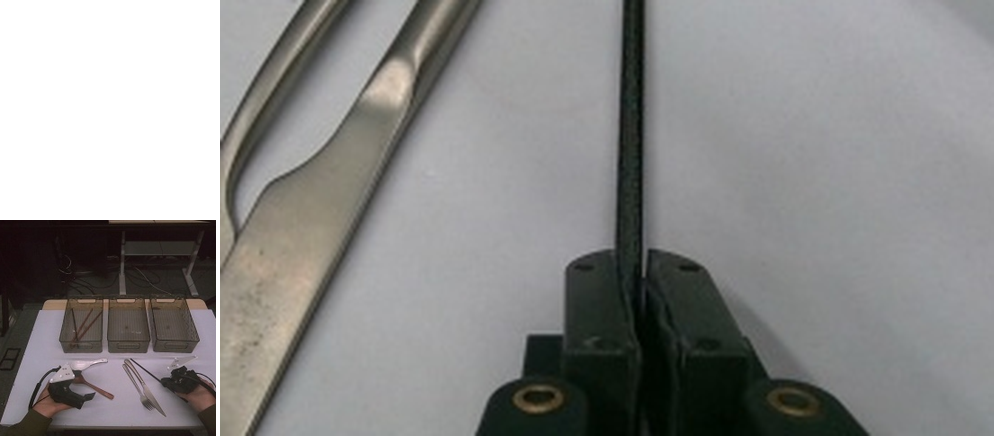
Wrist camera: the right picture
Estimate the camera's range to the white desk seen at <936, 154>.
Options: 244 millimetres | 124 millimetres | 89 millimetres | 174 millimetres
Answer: 124 millimetres
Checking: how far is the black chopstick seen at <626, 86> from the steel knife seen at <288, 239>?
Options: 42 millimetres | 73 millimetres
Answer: 73 millimetres
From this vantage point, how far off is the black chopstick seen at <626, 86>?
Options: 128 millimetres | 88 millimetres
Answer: 128 millimetres
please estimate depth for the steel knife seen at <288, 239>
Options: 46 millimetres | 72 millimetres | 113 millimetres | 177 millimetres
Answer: 113 millimetres
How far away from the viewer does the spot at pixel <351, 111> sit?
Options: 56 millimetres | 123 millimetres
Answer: 123 millimetres
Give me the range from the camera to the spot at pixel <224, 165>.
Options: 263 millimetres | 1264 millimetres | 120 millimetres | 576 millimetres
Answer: 120 millimetres
